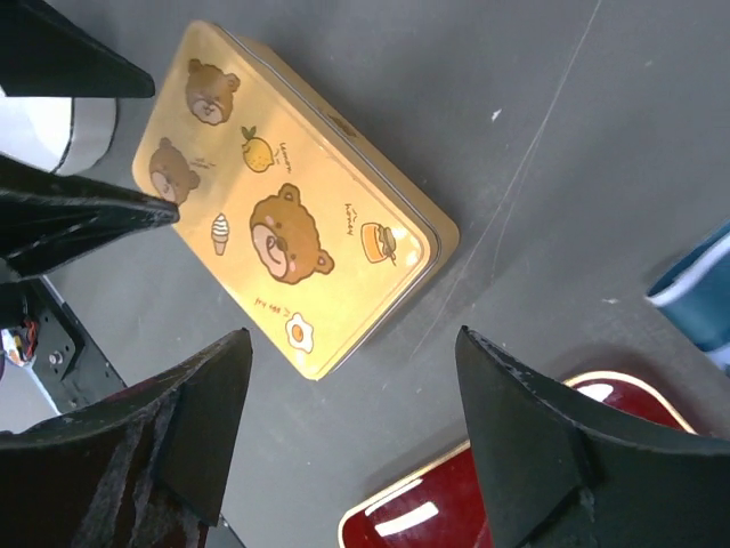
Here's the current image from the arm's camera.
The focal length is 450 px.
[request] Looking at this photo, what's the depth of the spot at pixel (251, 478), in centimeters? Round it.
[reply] 38 cm
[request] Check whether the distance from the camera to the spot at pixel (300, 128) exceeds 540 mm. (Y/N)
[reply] N
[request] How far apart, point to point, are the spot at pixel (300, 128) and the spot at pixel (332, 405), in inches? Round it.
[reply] 8 in
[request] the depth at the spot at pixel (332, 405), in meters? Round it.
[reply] 0.32 m
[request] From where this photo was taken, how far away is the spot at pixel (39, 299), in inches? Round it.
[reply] 18 in
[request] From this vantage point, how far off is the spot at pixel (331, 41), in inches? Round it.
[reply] 11 in
